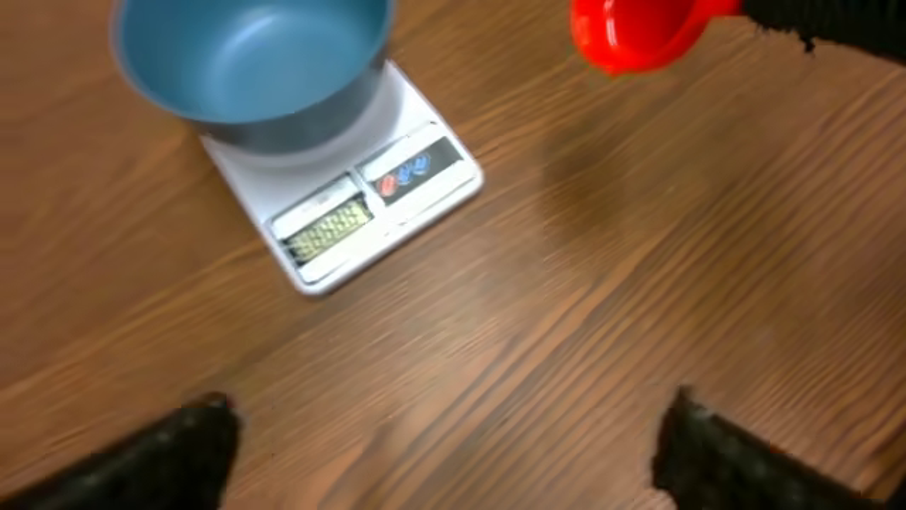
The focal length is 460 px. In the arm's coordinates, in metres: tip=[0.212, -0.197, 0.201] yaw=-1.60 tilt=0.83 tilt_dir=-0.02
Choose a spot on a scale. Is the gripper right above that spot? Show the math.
Scale: pixel (337, 199)
Spot straight below the gripper: (453, 431)
Error right in the image ≈ -0.082 m
Error up in the image ≈ 0.151 m
Image right, in the arm's axes = (cos(yaw), sin(yaw)) = (cos(-1.60), sin(-1.60)) = (-0.029, -1.000)
Image up, in the arm's axes = (-sin(yaw), cos(yaw)) = (1.000, -0.029)
Move = error right × image right + error up × image up = -0.082 × (-0.029, -1.000) + 0.151 × (1.000, -0.029) = (0.153, 0.078) m
Goal = tip + move = (0.212, -0.197) + (0.153, 0.078) = (0.365, -0.119) m
Length of the move = √(0.153² + 0.078²) = 0.172 m
Lined up (within 0.02 m)? 0.172 ≥ 0.02, so no
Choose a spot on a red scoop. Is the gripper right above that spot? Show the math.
Red scoop: pixel (633, 34)
Spot straight below the gripper: (453, 431)
Error right in the image ≈ 0.086 m
Error up in the image ≈ 0.179 m
Image right, in the arm's axes = (cos(yaw), sin(yaw)) = (cos(-1.60), sin(-1.60)) = (-0.029, -1.000)
Image up, in the arm's axes = (-sin(yaw), cos(yaw)) = (1.000, -0.029)
Move = error right × image right + error up × image up = 0.086 × (-0.029, -1.000) + 0.179 × (1.000, -0.029) = (0.177, -0.091) m
Goal = tip + move = (0.212, -0.197) + (0.177, -0.091) = (0.389, -0.288) m
Length of the move = √(0.177² + (-0.091)²) = 0.199 m
Lined up (within 0.02 m)? 0.199 ≥ 0.02, so no
